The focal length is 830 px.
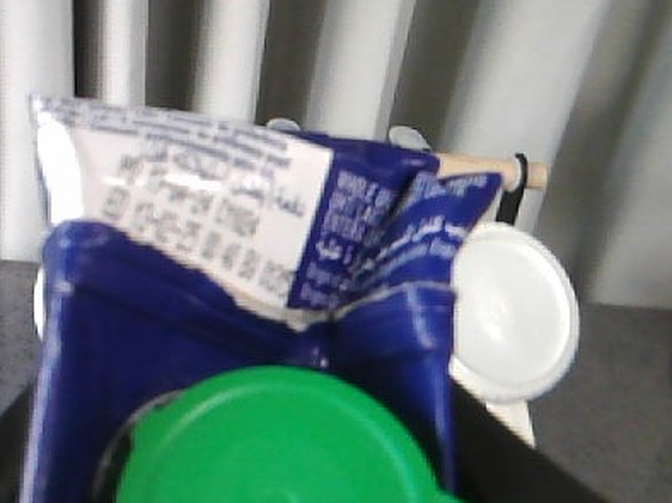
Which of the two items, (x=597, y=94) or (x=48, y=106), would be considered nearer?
(x=48, y=106)

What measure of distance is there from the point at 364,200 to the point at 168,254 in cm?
2.2

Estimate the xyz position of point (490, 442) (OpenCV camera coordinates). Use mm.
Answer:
(16, 20, 93)

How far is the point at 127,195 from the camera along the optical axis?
83 mm

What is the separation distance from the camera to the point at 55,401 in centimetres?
7.6

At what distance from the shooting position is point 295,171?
89 millimetres

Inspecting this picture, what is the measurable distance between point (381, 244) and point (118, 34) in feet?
1.386

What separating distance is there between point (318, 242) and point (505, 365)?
0.281 metres

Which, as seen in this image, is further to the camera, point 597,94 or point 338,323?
point 597,94

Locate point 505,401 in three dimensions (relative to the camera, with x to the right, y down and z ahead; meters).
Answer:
(0.069, 0.062, 0.360)

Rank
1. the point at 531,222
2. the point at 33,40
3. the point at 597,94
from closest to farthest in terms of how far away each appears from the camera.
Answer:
the point at 33,40
the point at 597,94
the point at 531,222

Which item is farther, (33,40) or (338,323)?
(33,40)

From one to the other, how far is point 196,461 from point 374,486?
0.017 metres

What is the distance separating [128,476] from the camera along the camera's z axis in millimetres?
77

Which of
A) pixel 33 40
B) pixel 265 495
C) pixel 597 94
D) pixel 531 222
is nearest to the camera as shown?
pixel 265 495

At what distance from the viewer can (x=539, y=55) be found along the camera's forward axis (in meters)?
0.533

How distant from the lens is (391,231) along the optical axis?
0.093 meters

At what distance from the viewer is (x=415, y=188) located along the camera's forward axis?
92 millimetres

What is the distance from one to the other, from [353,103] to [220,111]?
85 millimetres

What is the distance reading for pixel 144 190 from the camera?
0.276 feet

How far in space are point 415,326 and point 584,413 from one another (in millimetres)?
490

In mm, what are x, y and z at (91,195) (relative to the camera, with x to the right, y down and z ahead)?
(-24, -6, 82)

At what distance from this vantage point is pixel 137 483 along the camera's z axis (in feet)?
0.251
